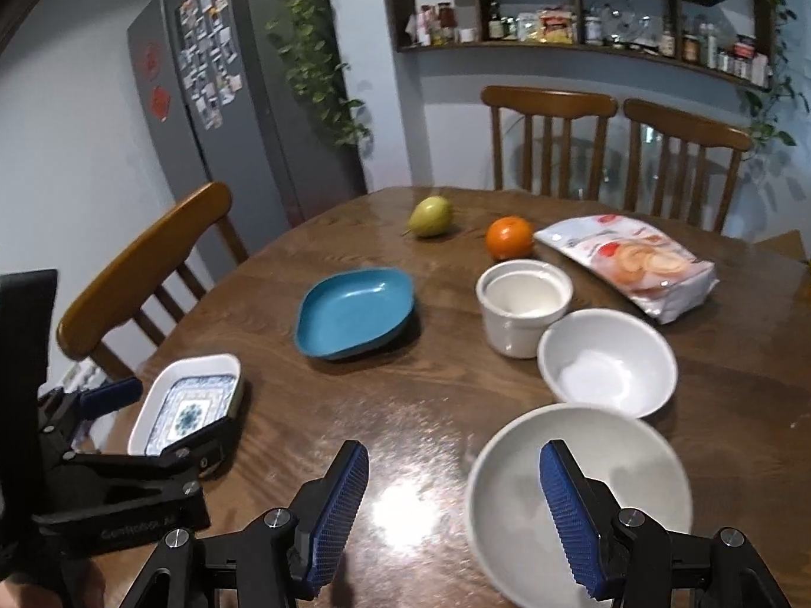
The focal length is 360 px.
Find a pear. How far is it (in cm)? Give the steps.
Position in the image: (430, 216)
Edges: (410, 216), (451, 216)
Span in pixels = 451 - 410 = 41 px
Actual span ≈ 5.8 cm
Depth = focal length · actual span / span in pixels = 360 · 5.8 / 41 = 50.9 cm
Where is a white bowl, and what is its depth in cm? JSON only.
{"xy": [604, 357], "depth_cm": 32.2}
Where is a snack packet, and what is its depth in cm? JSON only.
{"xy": [624, 251], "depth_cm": 37.5}
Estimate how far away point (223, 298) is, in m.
0.477
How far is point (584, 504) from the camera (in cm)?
8.2
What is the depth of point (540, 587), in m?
0.188
